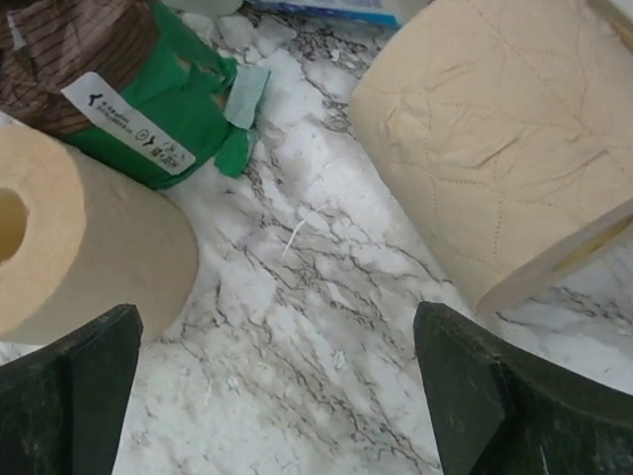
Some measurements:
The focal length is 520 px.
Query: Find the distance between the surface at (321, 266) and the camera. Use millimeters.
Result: about 308 millimeters
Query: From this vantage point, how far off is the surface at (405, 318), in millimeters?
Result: about 286 millimeters
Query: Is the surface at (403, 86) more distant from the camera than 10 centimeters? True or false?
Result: true
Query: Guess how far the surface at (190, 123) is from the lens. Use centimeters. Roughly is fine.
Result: about 32 centimeters
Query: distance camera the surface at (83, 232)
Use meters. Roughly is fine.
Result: about 0.24 meters
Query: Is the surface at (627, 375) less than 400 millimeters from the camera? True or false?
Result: true
